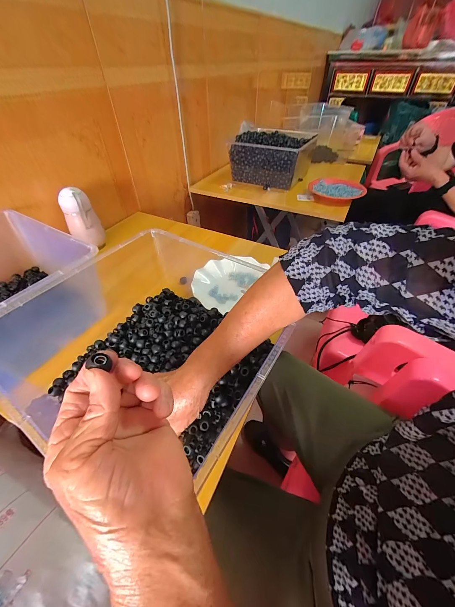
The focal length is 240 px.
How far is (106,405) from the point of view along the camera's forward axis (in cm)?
14.5

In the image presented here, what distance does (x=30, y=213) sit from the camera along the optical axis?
56.0 cm

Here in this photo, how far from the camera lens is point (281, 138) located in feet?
3.368

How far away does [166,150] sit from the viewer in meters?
0.829

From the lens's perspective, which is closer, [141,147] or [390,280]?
[390,280]

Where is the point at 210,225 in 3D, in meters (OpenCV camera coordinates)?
(-0.094, -0.442, 1.375)

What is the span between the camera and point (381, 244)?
21.6 centimetres

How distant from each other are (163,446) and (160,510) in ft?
0.113

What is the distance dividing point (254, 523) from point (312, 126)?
187.5 centimetres

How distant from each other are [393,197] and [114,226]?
1.174m

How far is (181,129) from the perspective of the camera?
0.833 metres

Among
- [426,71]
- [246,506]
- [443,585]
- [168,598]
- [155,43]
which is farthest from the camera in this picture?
[426,71]

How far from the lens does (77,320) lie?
44.5 centimetres

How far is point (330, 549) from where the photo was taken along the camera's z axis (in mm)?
271

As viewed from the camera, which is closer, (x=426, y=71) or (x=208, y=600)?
(x=208, y=600)

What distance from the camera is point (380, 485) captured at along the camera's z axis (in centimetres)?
23.1

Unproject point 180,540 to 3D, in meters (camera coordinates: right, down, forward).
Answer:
(-0.026, 0.129, 0.131)

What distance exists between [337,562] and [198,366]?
0.842ft

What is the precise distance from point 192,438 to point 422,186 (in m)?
1.357

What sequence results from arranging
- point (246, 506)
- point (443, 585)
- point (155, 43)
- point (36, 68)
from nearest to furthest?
point (443, 585)
point (246, 506)
point (36, 68)
point (155, 43)

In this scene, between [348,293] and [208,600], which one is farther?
[348,293]

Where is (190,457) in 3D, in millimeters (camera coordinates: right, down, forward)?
(-47, 193, 303)

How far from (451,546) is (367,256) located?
8.95 inches
